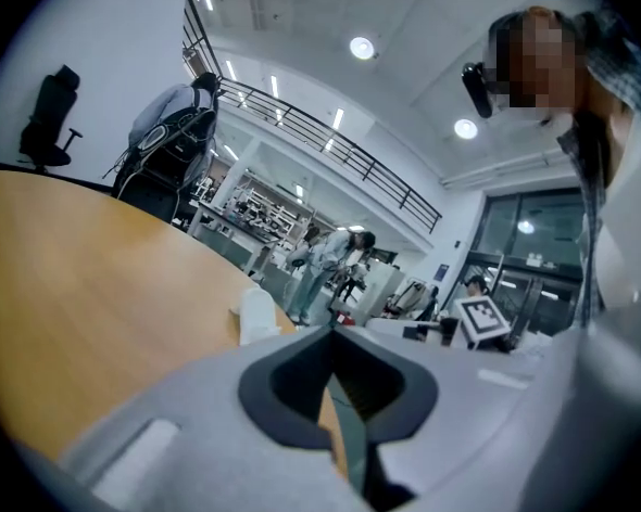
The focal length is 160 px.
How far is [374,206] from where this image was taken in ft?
13.084

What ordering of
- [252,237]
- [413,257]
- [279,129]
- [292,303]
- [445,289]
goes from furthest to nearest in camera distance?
[413,257], [445,289], [279,129], [292,303], [252,237]

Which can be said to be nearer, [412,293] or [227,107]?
[227,107]

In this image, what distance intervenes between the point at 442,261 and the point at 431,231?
3.846ft

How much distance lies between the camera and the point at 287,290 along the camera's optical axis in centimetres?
277.9

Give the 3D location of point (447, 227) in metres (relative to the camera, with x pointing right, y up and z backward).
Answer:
(4.159, 0.905, -4.508)

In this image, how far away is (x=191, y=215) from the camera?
1.784 metres

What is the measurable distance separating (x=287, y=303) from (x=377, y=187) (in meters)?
3.888

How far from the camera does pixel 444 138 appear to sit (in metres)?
3.528

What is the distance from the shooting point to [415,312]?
4.071 meters

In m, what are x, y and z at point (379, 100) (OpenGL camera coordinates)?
(1.653, 4.333, -3.271)

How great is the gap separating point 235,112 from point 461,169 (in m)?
7.015

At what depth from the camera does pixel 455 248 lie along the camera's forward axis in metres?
4.025

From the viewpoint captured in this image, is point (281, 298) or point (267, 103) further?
point (267, 103)

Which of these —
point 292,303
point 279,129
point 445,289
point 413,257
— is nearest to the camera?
point 292,303

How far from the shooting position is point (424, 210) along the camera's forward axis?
183.48 inches

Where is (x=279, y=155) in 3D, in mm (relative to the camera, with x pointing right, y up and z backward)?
(-1028, 2508, -3596)

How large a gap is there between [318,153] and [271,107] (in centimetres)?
204.4

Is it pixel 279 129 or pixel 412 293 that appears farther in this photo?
pixel 412 293

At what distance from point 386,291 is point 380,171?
11.779 ft

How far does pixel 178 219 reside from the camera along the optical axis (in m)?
1.826

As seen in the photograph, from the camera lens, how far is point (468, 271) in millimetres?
3742

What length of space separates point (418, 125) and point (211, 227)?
20.157 feet
